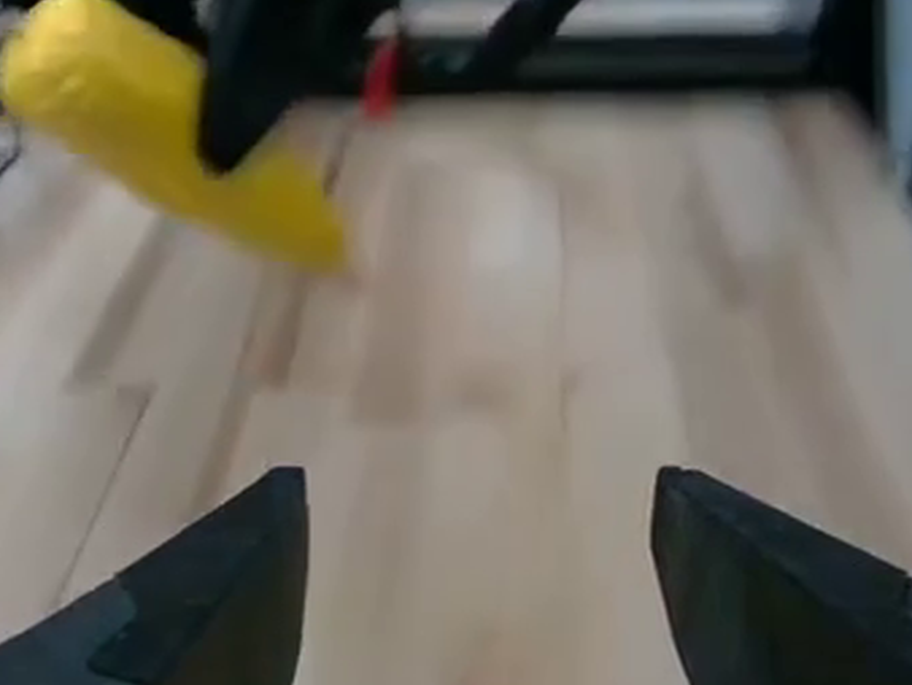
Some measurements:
Camera frame vertical offset sign from the gripper axis for the yellow corn cob located at (101, 82):
Up.
sideways offset of the yellow corn cob located at (101, 82) from fingertips:
Left by 3.3 inches.
TCP to the yellow corn cob located at (101, 82) along tool axis:
4.9 inches.
